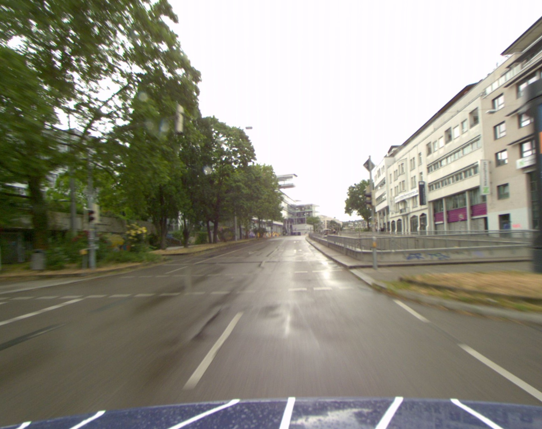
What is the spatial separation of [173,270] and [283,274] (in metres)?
6.35

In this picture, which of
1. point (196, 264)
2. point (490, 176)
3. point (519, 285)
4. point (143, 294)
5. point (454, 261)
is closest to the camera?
point (519, 285)

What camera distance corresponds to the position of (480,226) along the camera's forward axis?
3852 centimetres

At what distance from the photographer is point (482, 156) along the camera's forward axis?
36.6 meters

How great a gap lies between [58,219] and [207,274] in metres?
20.6

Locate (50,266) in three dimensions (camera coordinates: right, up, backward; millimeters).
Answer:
(-9835, -2369, -14872)

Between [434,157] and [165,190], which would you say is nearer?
[165,190]

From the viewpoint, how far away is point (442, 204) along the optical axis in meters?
50.9

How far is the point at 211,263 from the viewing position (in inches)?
755

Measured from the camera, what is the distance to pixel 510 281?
7.20 meters

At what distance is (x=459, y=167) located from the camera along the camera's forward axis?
1650 inches

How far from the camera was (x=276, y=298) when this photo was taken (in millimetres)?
8140

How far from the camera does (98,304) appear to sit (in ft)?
28.1

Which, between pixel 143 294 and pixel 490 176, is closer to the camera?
pixel 143 294

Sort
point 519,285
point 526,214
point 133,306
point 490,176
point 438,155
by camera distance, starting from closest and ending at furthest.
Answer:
point 519,285
point 133,306
point 526,214
point 490,176
point 438,155

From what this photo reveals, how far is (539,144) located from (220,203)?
118 feet

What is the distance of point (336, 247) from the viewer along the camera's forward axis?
2333 cm

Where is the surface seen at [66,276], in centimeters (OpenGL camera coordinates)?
(-839, -260, -1363)

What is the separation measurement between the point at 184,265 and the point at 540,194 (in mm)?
16254

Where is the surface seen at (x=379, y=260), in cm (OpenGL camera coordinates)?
(481, -202, -1356)

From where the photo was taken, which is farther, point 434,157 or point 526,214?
point 434,157

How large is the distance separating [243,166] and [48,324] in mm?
39787

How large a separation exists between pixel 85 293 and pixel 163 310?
14.9 feet
